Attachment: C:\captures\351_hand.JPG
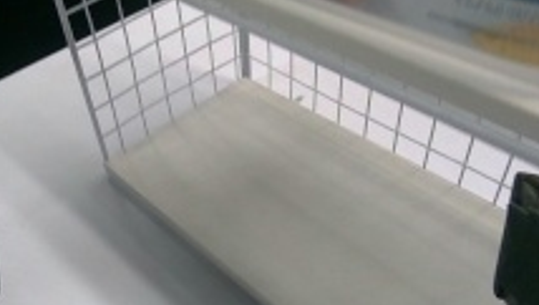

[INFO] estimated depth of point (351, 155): 0.412 metres
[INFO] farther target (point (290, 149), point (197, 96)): point (197, 96)
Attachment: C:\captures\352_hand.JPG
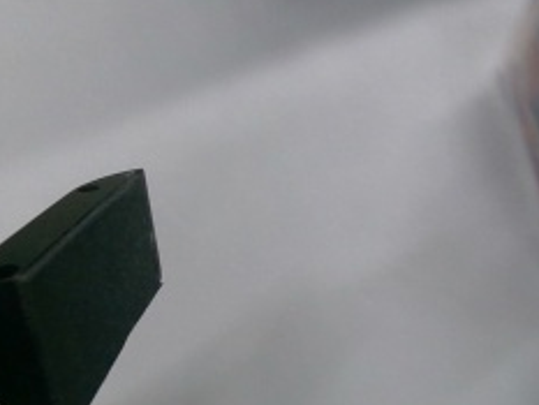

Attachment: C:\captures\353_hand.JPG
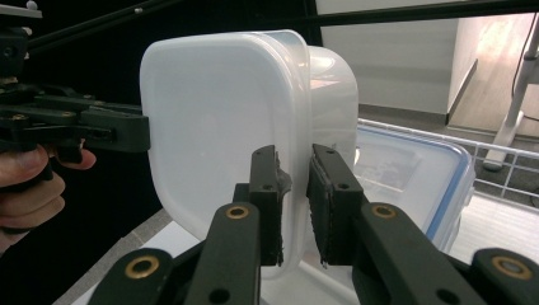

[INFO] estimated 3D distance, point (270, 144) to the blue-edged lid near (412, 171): 0.129 metres
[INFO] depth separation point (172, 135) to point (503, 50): 1.932 metres
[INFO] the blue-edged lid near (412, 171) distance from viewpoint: 0.199 metres
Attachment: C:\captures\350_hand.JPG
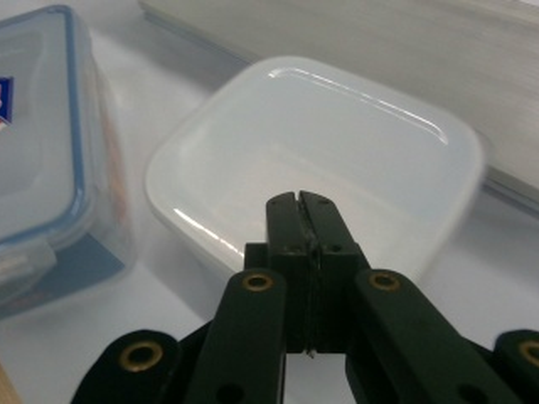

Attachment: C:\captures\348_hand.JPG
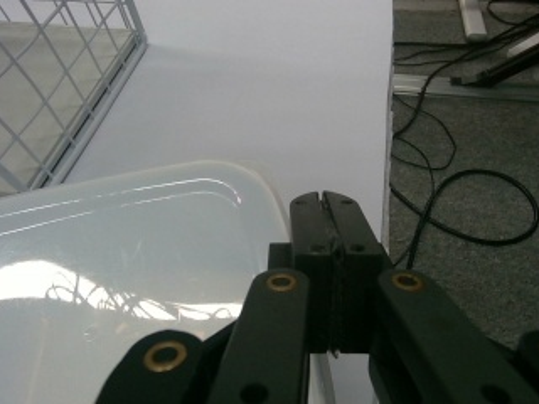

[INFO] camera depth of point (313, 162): 0.217 metres
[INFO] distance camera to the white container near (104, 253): 0.184 metres
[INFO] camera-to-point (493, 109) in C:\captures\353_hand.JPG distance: 1.620 metres
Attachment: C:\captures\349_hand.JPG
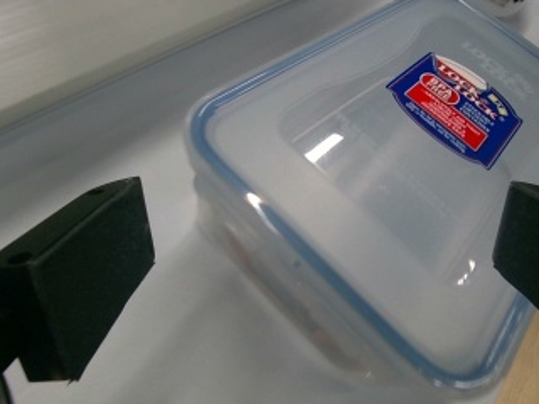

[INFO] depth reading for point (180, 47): 0.227 metres
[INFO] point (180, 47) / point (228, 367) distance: 0.183 metres
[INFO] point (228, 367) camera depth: 0.150 metres
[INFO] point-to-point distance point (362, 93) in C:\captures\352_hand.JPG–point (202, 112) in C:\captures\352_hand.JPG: 0.058 metres
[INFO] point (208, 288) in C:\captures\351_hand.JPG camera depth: 0.346 metres
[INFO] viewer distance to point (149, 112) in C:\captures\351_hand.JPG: 0.477 metres
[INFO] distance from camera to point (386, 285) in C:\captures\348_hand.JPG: 0.069 metres
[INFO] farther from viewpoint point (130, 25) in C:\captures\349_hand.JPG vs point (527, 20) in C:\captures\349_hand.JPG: point (527, 20) in C:\captures\349_hand.JPG
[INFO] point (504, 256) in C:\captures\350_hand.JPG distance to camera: 0.189 metres
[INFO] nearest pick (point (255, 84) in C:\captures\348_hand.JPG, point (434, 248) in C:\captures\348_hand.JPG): point (255, 84) in C:\captures\348_hand.JPG
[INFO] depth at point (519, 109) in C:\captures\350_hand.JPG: 0.218 metres
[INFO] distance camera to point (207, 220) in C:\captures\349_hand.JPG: 0.181 metres
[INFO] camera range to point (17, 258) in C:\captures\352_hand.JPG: 0.072 metres
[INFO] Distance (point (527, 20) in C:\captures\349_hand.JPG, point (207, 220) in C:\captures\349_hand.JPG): 0.401 metres
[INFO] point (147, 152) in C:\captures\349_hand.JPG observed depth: 0.194 metres
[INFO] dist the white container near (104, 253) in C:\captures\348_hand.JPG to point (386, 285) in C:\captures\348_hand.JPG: 0.155 metres
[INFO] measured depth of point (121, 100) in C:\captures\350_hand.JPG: 0.293 metres
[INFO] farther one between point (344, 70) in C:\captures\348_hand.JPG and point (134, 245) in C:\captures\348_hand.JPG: point (344, 70) in C:\captures\348_hand.JPG
